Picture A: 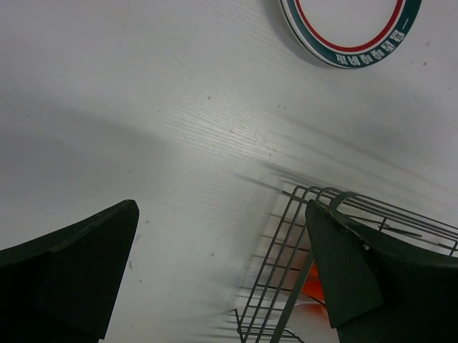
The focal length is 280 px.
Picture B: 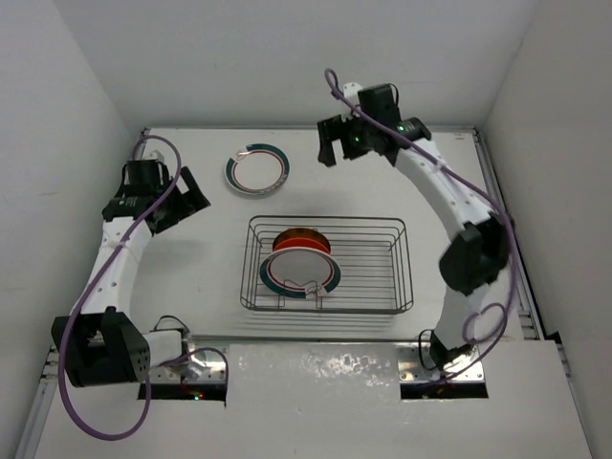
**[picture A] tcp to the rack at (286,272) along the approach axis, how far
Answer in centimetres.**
3.2

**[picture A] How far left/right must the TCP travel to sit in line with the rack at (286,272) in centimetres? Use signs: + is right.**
+7.3

